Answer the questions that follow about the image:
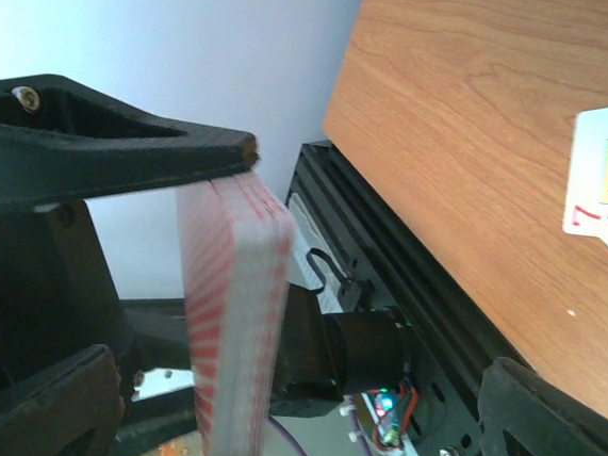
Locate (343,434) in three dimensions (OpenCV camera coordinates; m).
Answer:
(0.039, 0.207, 0.416)

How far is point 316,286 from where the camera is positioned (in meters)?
0.495

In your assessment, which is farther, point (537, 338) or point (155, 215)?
point (155, 215)

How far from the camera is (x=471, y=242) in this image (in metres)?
0.280

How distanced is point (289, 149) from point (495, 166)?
0.331 m

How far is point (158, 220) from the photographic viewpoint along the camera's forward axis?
55.9 centimetres

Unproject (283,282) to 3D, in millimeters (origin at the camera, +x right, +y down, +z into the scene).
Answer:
(-3, 8, 64)

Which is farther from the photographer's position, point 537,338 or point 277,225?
point 537,338

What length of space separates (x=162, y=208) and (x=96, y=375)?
0.490m

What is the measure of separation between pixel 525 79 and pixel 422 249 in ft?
0.479

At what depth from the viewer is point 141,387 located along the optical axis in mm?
147

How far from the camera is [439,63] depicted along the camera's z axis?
0.317 m

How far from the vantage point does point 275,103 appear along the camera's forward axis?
20.17 inches

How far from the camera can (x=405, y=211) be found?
345mm

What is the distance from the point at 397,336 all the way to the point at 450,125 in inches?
6.38

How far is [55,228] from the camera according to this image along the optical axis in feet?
0.432

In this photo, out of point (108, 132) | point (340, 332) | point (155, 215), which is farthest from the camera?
point (155, 215)

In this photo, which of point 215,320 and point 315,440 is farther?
point 315,440

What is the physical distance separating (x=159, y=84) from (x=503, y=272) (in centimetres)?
39.4

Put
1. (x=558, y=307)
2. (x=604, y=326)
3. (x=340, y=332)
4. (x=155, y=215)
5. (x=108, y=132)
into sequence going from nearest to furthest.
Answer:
(x=108, y=132) → (x=604, y=326) → (x=558, y=307) → (x=340, y=332) → (x=155, y=215)

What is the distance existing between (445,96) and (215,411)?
296mm

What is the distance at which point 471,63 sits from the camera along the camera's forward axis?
28.7 cm

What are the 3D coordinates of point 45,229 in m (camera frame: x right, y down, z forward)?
(-0.081, 0.001, 0.129)
